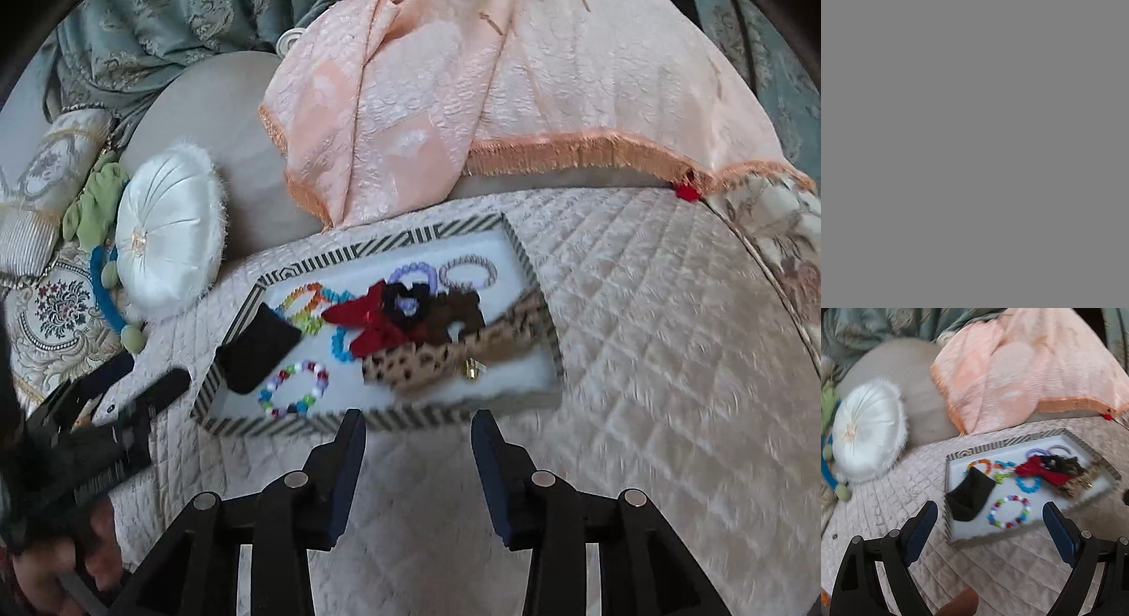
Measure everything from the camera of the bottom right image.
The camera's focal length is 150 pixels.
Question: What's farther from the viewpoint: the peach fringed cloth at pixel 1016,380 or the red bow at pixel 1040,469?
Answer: The peach fringed cloth

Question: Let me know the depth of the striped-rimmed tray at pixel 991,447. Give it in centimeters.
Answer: Approximately 36.6 centimeters

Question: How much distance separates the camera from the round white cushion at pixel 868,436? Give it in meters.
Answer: Approximately 0.349 meters

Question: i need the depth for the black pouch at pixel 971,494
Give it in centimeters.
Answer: Approximately 23.2 centimeters

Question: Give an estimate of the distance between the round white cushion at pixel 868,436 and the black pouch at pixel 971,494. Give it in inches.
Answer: Approximately 15.7 inches

